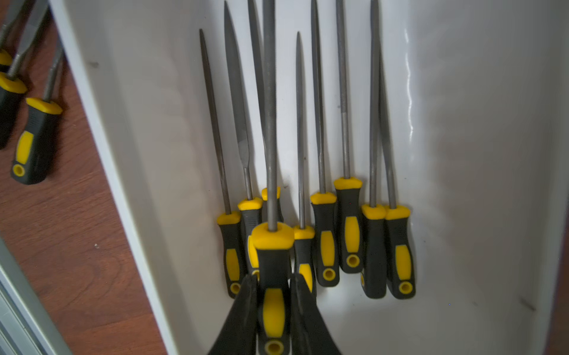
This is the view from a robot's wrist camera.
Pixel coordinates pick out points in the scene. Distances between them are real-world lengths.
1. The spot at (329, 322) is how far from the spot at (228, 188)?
0.122m
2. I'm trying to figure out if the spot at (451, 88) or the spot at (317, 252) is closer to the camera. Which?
the spot at (451, 88)
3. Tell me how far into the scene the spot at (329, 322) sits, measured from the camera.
0.152m
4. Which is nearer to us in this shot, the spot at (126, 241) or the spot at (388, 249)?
the spot at (388, 249)
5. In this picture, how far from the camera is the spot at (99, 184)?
0.156m
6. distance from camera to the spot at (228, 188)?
0.143m
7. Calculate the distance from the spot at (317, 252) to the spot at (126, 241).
0.158m
